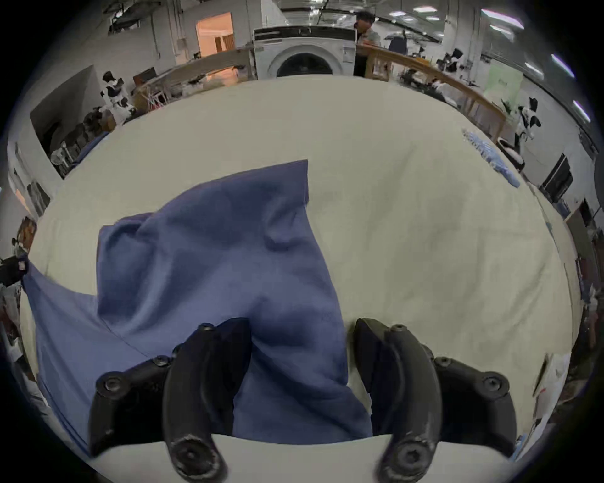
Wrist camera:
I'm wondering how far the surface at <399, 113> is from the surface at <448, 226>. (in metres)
about 0.27 meters

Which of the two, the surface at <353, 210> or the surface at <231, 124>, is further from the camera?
the surface at <231, 124>

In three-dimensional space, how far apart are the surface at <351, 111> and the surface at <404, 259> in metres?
about 0.27 meters

